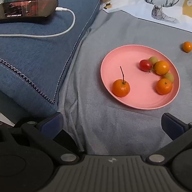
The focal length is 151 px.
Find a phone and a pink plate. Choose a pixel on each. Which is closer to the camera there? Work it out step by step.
Phone: at (23, 9), depth ≈ 24.5 cm
Pink plate: at (129, 61), depth ≈ 40.0 cm
Depths: 24.5 < 40.0
Closer: phone
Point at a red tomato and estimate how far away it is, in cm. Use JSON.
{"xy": [145, 64], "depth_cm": 37.5}
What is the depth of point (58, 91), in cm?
30.4
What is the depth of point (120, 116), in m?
0.305
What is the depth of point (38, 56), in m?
0.231
